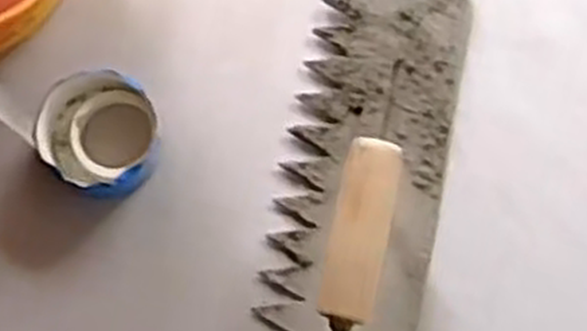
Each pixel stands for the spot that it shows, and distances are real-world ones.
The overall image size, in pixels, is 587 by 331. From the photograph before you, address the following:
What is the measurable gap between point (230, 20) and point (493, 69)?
181 mm

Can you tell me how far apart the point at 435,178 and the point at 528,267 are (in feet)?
0.271

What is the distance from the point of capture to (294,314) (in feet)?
2.035

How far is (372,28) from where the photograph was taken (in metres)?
0.645

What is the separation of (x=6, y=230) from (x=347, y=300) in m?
0.225

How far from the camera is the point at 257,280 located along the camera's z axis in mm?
622

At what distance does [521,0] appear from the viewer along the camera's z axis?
65.6 cm

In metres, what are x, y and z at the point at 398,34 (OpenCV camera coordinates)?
(0.070, -0.088, 0.643)

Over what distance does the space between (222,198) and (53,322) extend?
13.2cm

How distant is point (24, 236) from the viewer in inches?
24.30

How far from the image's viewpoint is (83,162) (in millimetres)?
609

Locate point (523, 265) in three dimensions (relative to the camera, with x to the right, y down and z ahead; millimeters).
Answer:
(149, 65, 633)

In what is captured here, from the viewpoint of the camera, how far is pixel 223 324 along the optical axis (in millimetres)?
619

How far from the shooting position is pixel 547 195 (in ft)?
2.102

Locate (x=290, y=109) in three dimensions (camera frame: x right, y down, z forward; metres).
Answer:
(-0.002, -0.037, 0.637)

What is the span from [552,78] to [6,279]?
382mm

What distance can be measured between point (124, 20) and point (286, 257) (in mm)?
193

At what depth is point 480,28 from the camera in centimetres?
65.3
